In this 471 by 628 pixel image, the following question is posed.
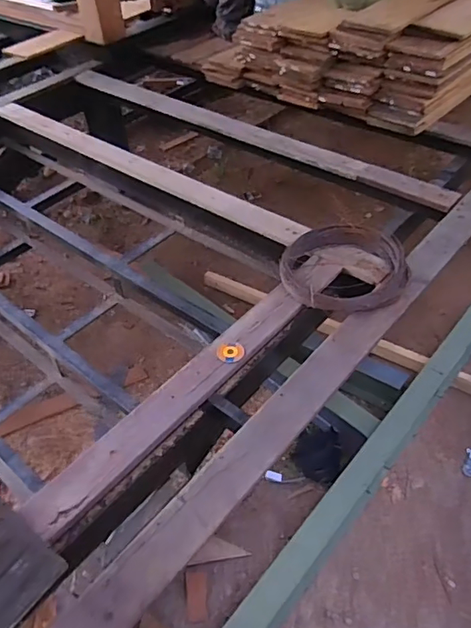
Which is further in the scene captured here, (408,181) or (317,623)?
(408,181)

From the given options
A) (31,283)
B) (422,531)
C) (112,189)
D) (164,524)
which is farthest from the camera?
(31,283)

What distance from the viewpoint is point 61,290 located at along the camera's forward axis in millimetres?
2497

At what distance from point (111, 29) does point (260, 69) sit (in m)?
0.85

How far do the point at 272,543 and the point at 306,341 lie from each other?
59.3cm

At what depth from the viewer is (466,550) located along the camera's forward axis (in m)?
1.48

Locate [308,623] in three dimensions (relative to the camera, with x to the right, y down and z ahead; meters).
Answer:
(0.191, 0.809, 1.348)

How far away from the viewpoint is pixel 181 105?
7.003ft

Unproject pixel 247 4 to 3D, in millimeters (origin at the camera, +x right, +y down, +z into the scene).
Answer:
(58, -1504, 2509)

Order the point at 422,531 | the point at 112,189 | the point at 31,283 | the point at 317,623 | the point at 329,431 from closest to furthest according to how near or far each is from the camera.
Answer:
the point at 317,623 < the point at 422,531 < the point at 329,431 < the point at 112,189 < the point at 31,283

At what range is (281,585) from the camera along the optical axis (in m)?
1.29

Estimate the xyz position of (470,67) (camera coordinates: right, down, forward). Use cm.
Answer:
(81.9, -86.1, 181.2)

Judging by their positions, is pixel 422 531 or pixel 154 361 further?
pixel 154 361

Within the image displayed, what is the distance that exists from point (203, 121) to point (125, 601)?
5.751 ft

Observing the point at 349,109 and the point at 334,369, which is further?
the point at 349,109

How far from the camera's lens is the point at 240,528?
1498 mm

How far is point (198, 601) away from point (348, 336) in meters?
0.84

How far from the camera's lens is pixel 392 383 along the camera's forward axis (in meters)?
1.77

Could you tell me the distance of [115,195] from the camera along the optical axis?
1944mm

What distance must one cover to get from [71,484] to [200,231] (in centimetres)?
96.3

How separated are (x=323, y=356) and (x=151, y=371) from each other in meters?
1.04

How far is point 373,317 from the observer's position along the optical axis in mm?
1199

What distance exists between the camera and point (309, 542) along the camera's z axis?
138.5 cm
